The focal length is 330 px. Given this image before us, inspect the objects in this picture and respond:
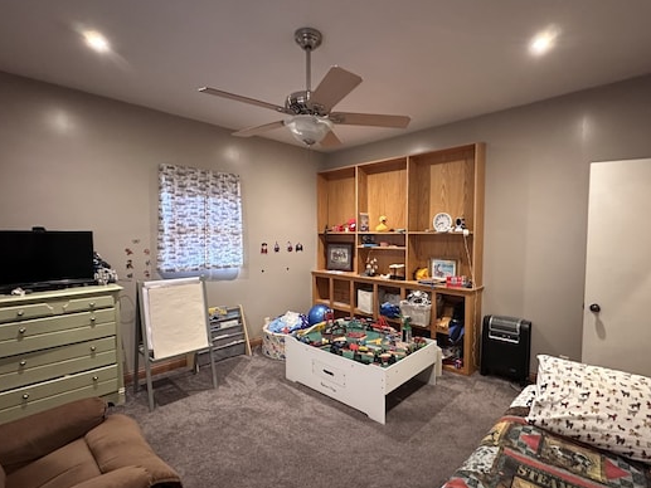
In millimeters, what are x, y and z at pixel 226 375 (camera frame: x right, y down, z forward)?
(-1020, 1384, 3507)

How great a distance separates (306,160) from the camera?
4897mm

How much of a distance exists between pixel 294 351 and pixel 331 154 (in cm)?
308

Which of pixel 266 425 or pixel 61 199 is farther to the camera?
pixel 61 199

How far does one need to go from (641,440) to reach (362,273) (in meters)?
3.38

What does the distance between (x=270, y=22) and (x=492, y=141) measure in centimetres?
244

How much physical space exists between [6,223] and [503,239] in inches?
173

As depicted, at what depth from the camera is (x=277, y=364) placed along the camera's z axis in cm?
377

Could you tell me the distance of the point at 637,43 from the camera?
6.69ft

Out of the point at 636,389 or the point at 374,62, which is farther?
the point at 374,62

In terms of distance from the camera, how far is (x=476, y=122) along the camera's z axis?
3448 millimetres

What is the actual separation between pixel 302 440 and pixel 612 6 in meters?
3.26

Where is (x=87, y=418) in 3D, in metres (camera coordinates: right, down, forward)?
(-1.25, 0.93, 1.83)

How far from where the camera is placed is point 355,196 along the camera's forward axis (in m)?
4.51

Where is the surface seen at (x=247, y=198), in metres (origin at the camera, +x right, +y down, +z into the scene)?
(-0.95, -0.57, 4.26)

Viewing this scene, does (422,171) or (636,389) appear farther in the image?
(422,171)

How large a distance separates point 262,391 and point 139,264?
1.78 metres

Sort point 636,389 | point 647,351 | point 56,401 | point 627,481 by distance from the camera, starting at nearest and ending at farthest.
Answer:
point 627,481 < point 636,389 < point 647,351 < point 56,401

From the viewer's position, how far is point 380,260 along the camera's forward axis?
178 inches

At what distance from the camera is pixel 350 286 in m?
4.43

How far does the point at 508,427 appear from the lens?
5.03 ft

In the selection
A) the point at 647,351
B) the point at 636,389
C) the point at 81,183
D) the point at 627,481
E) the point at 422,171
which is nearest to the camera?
the point at 627,481

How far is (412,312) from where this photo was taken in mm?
3623
